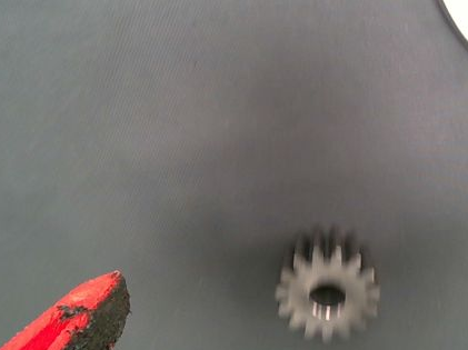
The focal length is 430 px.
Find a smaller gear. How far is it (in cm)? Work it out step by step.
Position in the image: (328, 292)
Endpoints: (314, 336), (346, 239)
Span in pixels = √((346 - 314)² + (336 - 239)²) = 102 px
Real span ≈ 4.5 cm
Distance = focal length × real span / span in pixels = 430 × 4.5 / 102 = 19.0 cm
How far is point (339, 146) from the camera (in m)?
0.167
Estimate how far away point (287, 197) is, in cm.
17.6
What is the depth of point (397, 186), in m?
0.173
